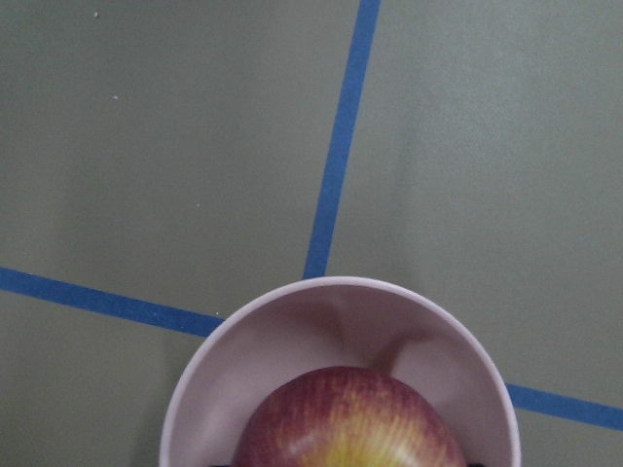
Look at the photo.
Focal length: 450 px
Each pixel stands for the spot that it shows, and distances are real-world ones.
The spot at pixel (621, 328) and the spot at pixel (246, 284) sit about 18 cm from each other.
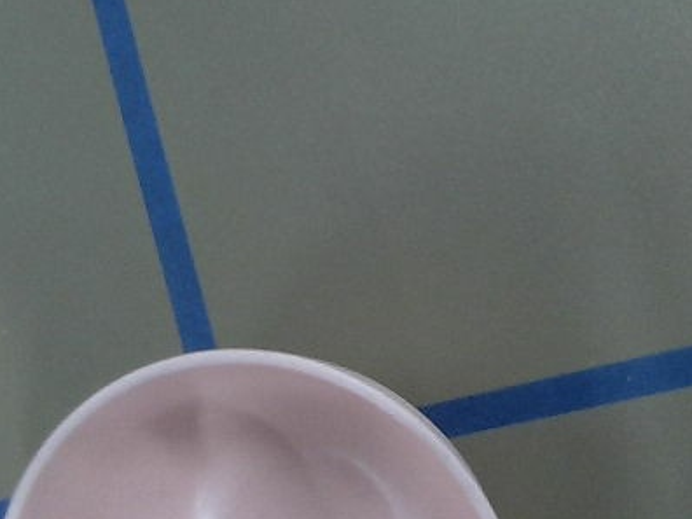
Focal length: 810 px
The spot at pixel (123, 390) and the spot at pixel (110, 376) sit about 5 cm from each other.
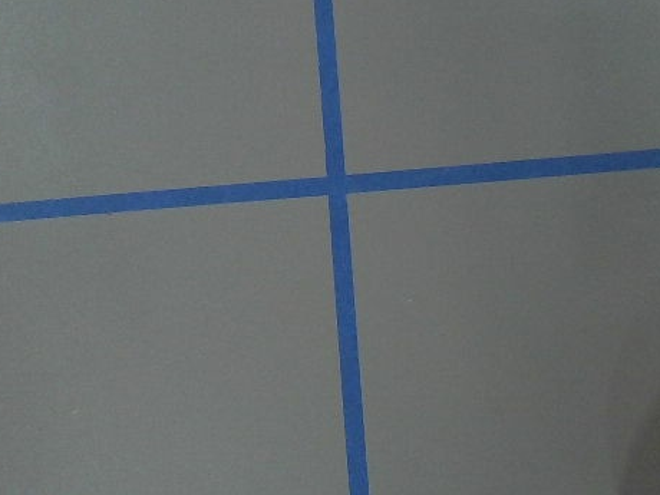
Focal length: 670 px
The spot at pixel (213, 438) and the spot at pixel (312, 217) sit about 13 cm from each other.
